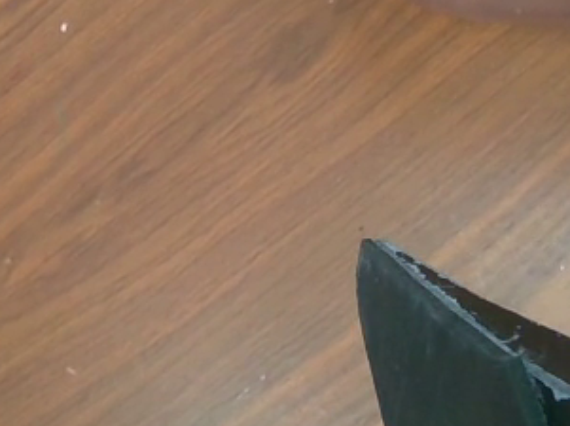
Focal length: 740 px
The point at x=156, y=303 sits 38.0 centimeters from the camera.
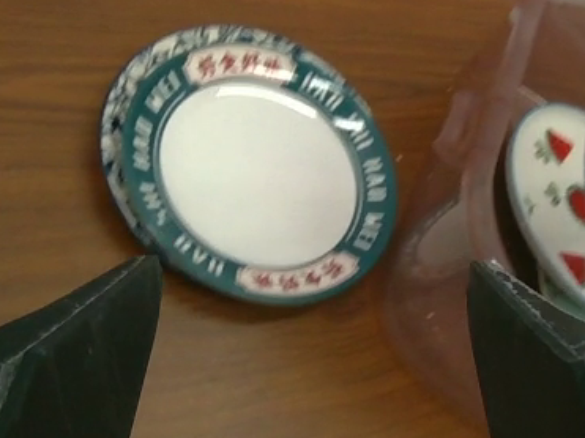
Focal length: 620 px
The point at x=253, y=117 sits 46.2 centimeters from the camera.
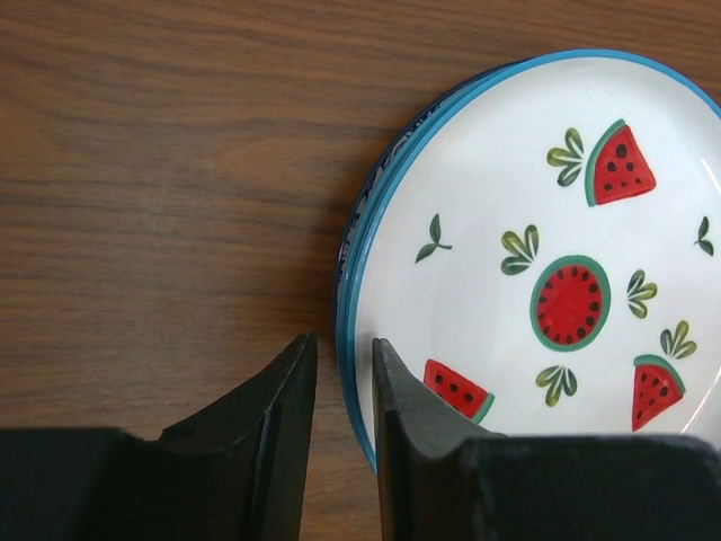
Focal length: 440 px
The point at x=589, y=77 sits 16.4 centimeters from the camera.
